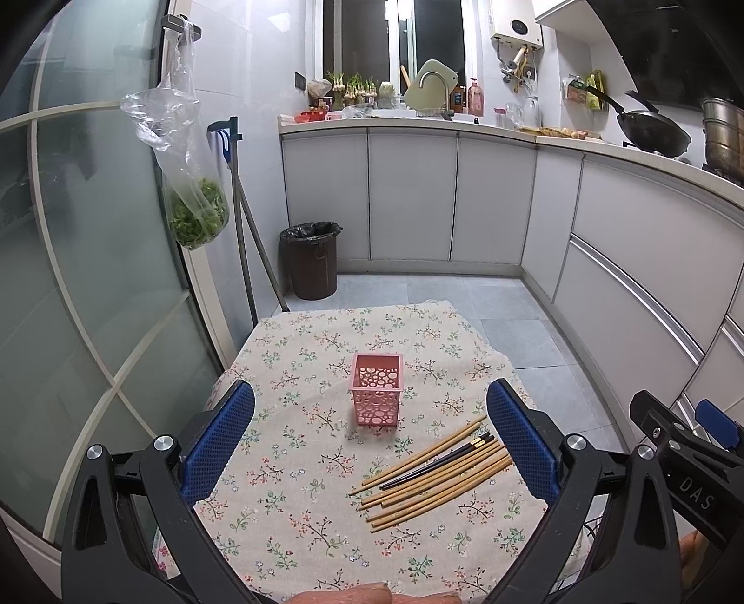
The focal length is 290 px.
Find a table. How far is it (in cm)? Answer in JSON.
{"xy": [298, 530], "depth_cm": 28.6}
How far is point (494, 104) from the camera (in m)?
1.38
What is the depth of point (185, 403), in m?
0.47
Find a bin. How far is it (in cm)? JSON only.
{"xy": [309, 260], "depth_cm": 119.1}
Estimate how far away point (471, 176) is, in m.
1.19
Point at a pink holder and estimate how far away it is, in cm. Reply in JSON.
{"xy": [375, 389], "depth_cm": 39.4}
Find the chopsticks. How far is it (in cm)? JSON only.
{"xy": [437, 469], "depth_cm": 36.8}
